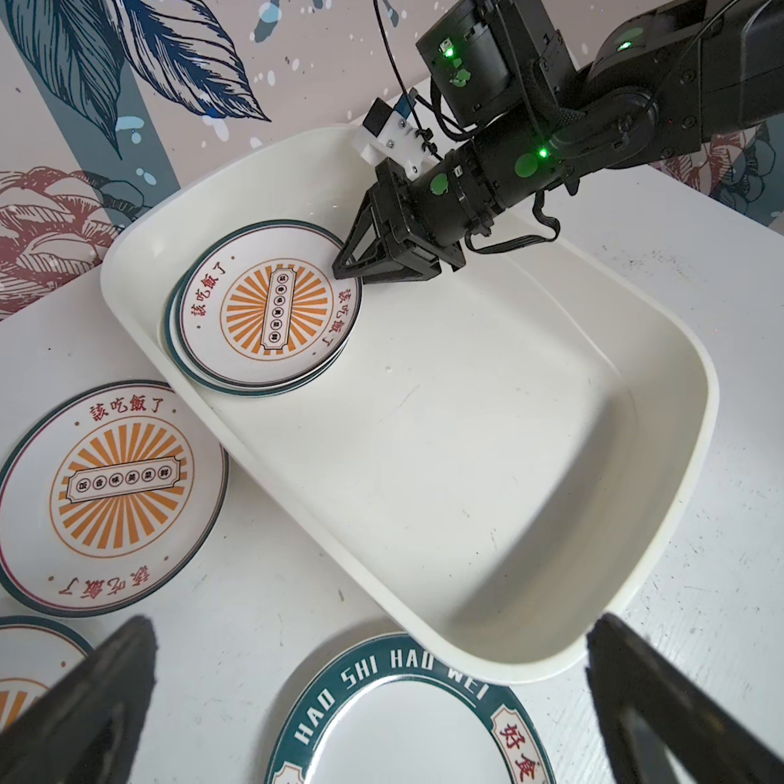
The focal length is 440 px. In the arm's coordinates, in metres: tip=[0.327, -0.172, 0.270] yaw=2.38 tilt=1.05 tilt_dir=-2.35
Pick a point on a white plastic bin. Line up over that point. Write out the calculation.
White plastic bin: pixel (484, 461)
Where the gripper would land: (357, 679)
Offset right in the image ~ 0.111 m
Offset up in the image ~ 0.150 m
Image right, in the arm's axes = (cos(yaw), sin(yaw)) = (cos(2.38), sin(2.38)) = (-0.724, 0.690)
Image up, in the arm's axes = (-sin(yaw), cos(yaw)) = (-0.690, -0.724)
Move = offset right * image right + offset up * image up = 0.111 * (-0.724, 0.690) + 0.150 * (-0.690, -0.724) = (-0.184, -0.032) m
Target = tip + move = (0.327, -0.172) + (-0.184, -0.032) = (0.143, -0.204) m
Distance to move = sqrt((-0.184)**2 + (-0.032)**2) = 0.187 m
Lined up to begin with (within 0.02 m)? 0.187 >= 0.02, so no
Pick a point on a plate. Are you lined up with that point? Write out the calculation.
Plate: pixel (109, 488)
Where the gripper would land: (357, 679)
Offset right in the image ~ -0.204 m
Offset up in the image ~ 0.126 m
Image right, in the arm's axes = (cos(yaw), sin(yaw)) = (cos(2.38), sin(2.38)) = (-0.724, 0.690)
Image up, in the arm's axes = (-sin(yaw), cos(yaw)) = (-0.690, -0.724)
Move = offset right * image right + offset up * image up = -0.204 * (-0.724, 0.690) + 0.126 * (-0.690, -0.724) = (0.061, -0.232) m
Target = tip + move = (0.327, -0.172) + (0.061, -0.232) = (0.388, -0.404) m
Distance to move = sqrt(0.061**2 + (-0.232)**2) = 0.240 m
Lined up (within 0.02 m)? 0.240 >= 0.02, so no
